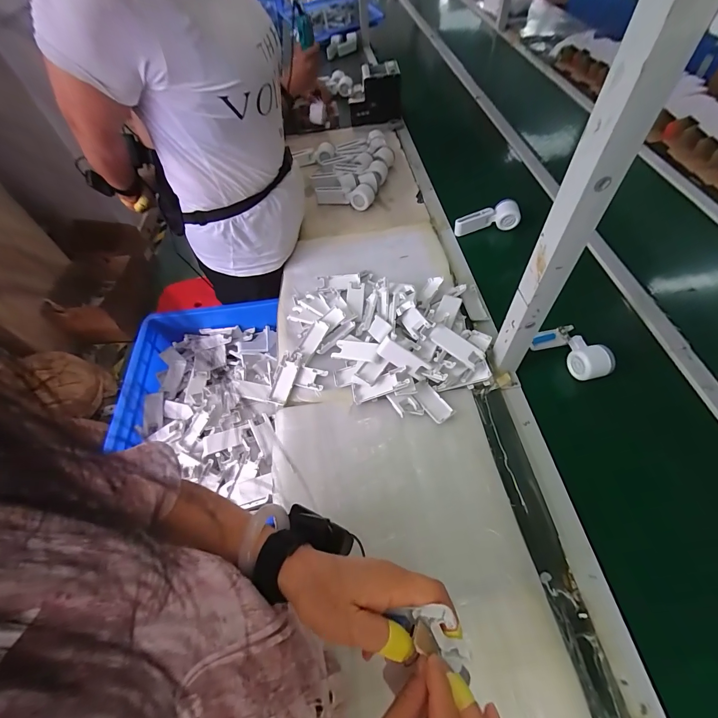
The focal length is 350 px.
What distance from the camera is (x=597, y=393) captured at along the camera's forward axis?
29.16 inches

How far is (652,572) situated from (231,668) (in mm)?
775

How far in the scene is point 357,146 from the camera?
3.642 feet

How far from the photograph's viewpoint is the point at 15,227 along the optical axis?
49.11 inches

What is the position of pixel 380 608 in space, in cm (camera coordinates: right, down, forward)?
(1.6, 18.3, 25.6)

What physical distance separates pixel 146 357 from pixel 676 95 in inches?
73.50

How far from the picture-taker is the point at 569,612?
1.514ft

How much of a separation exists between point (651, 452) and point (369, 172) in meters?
0.969

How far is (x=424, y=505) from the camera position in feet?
1.785

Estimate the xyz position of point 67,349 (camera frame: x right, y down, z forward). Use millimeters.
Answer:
(-1291, -43, 1545)

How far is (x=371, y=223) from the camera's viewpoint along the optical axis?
942mm

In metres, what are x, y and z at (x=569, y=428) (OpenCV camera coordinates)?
(0.464, 0.153, 0.772)

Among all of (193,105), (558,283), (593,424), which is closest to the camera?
(558,283)

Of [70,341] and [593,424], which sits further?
[70,341]

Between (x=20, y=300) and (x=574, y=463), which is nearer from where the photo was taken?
(x=574, y=463)

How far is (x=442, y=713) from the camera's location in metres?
0.219

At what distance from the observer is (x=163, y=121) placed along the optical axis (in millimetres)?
574

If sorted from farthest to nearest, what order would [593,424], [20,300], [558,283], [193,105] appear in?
[20,300], [593,424], [193,105], [558,283]

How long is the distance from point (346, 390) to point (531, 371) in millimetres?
393

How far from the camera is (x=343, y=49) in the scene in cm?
166.0

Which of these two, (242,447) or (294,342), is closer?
(242,447)

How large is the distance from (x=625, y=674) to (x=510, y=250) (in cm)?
85.3

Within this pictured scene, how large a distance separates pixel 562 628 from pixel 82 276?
1.834 meters
